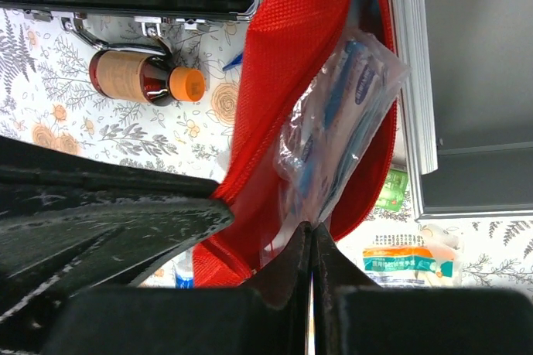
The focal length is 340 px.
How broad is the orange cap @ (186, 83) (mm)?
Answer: around 30 millimeters
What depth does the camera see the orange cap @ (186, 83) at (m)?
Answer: around 0.282 meters
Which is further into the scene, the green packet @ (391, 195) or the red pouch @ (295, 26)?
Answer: the green packet
